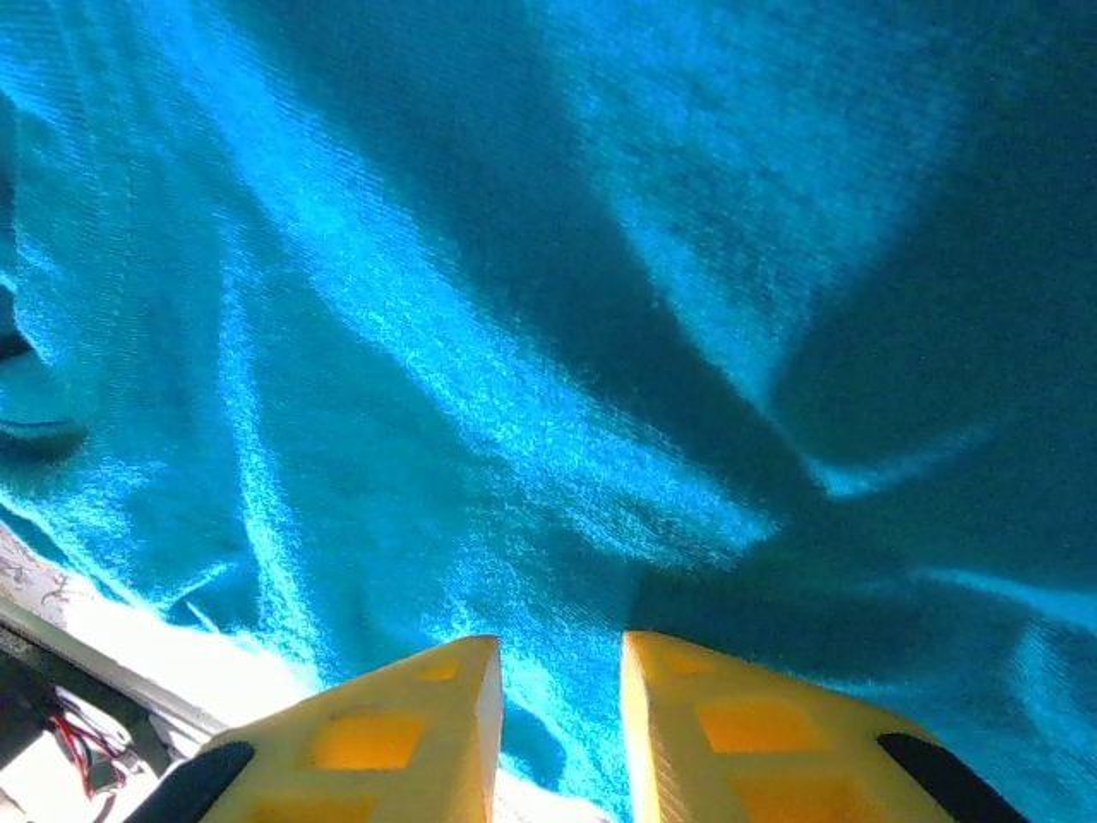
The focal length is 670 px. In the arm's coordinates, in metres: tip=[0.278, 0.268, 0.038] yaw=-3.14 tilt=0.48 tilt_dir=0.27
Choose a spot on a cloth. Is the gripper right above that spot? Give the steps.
Cloth: at (542, 324)
Spot straight below the gripper: (579, 635)
Error right in the image ≈ -0.004 m
Error up in the image ≈ 0.050 m
Image right, in the arm's axes = (cos(yaw), sin(yaw)) = (cos(-3.14), sin(-3.14)) = (-1.000, -0.002)
Image up, in the arm's axes = (-sin(yaw), cos(yaw)) = (0.002, -1.000)
Move = error right × image right + error up × image up = -0.004 × (-1.000, -0.002) + 0.050 × (0.002, -1.000) = (0.004, -0.050) m
Goal = tip + move = (0.278, 0.268) + (0.004, -0.050) = (0.282, 0.218) m
Distance to move = √(0.004² + (-0.050)²) = 0.050 m
Lined up (within 0.02 m)? 0.050 ≥ 0.02, so no
